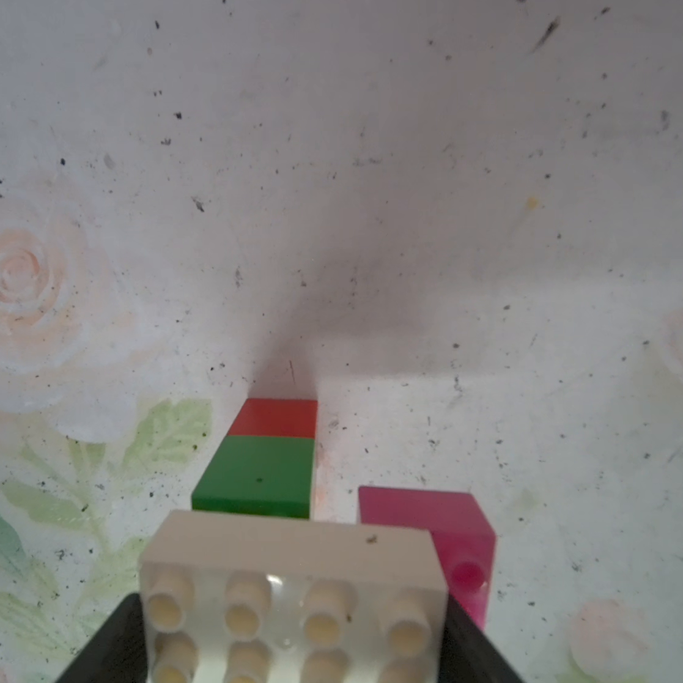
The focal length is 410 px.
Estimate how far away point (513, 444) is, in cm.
17.6
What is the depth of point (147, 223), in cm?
17.0
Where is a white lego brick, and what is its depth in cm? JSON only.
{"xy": [298, 611], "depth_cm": 8.2}
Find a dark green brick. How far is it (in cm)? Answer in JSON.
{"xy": [257, 479], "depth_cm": 12.5}
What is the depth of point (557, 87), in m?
0.14
